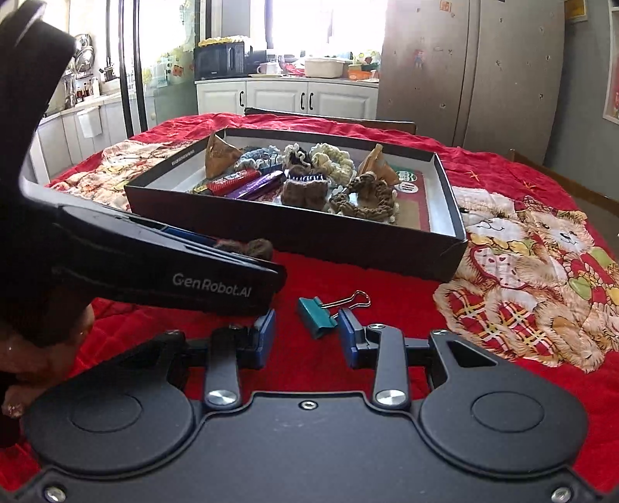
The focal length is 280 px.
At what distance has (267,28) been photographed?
6.032 ft

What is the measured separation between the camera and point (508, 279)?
0.679ft

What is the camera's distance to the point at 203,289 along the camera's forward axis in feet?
0.324

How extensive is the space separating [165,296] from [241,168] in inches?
11.02

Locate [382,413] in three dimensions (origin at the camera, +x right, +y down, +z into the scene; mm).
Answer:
(16, 36, 52)

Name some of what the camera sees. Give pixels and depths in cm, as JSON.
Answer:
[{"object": "hair clip", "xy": [255, 248], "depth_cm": 19.4}, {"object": "teal binder clip", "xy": [315, 315], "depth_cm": 17.4}, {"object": "box", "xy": [294, 236], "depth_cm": 22.5}]

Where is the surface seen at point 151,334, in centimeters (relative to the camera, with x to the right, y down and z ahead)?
(-10.1, 5.9, 16.1)

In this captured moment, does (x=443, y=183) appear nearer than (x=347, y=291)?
No

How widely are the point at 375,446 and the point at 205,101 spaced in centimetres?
230.6

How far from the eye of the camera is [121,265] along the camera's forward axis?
0.071 metres

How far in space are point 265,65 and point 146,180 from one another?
1852 mm

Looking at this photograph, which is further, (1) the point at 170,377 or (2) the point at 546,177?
(2) the point at 546,177

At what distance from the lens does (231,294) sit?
0.112 metres

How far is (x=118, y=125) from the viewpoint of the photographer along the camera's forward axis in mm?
2028

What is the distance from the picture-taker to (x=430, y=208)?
0.948ft

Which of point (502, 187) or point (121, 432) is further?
point (502, 187)

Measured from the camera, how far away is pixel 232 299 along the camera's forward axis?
113 millimetres

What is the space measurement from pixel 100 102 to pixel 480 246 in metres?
3.076
